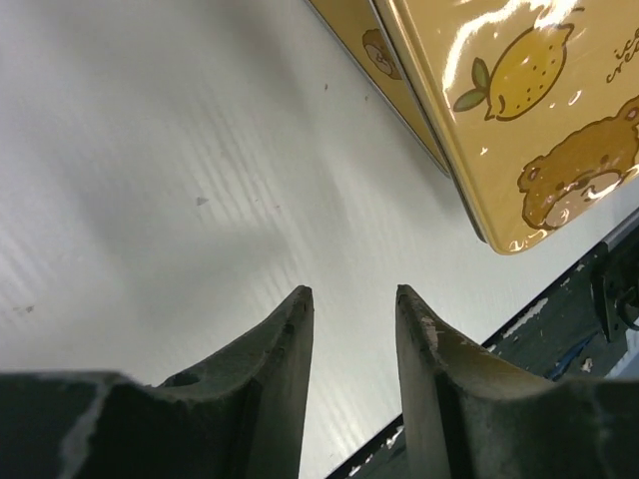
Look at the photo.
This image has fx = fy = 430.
Question: Okay, point [449, 403] versus point [172, 61]: which one's closer to the camera?
Answer: Point [449, 403]

Question: how far is point [444, 298] from point [438, 209] in real life
Answer: 2.0 in

Question: What distance is point [444, 298] from the camera at?
Answer: 9.3 in

